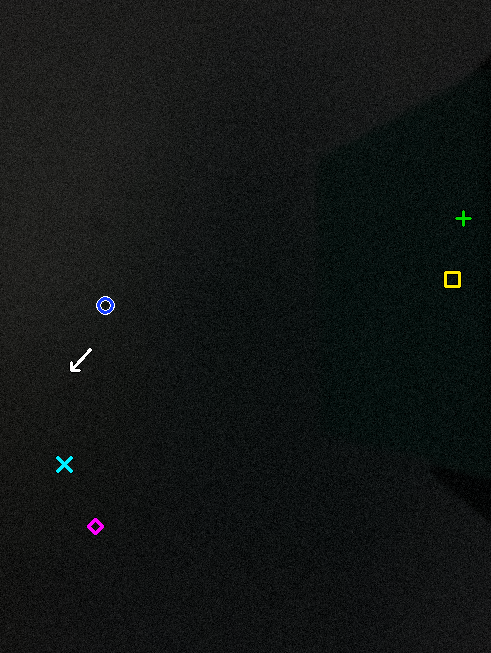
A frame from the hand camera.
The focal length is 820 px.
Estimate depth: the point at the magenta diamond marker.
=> about 0.142 m
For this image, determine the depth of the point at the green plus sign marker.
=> about 0.084 m
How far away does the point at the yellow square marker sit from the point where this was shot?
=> about 0.085 m
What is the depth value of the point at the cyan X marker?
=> about 0.141 m
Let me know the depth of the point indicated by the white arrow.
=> about 0.142 m
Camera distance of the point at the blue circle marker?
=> about 0.144 m
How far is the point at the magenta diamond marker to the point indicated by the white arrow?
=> about 0.027 m
